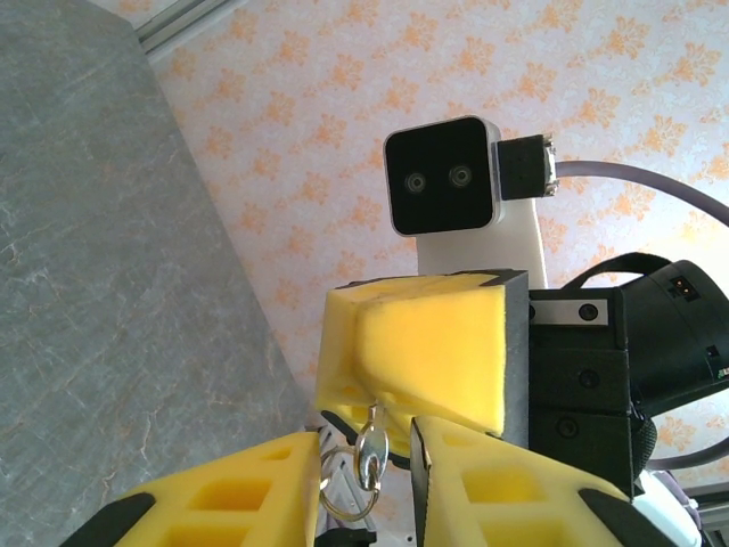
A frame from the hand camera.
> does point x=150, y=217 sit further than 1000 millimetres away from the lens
nope
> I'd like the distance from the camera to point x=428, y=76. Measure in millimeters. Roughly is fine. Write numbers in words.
six hundred seventy-four millimetres
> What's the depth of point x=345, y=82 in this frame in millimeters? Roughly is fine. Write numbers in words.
seven hundred two millimetres
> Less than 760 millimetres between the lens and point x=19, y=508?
yep
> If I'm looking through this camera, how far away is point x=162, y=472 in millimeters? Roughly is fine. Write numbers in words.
four hundred forty-six millimetres
